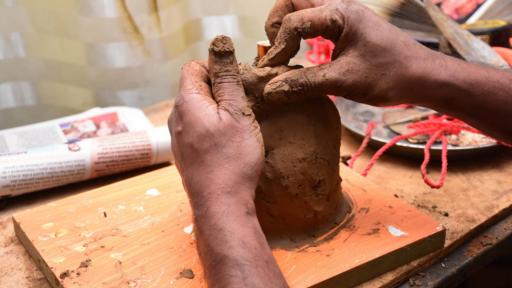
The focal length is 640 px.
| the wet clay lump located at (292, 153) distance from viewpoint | 62.2 cm |
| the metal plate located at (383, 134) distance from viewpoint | 90.0 cm |
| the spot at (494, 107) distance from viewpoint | 65.6 cm |
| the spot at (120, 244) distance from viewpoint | 66.1 cm |
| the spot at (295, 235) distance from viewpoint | 65.2 cm |
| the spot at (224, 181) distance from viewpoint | 56.9 cm |
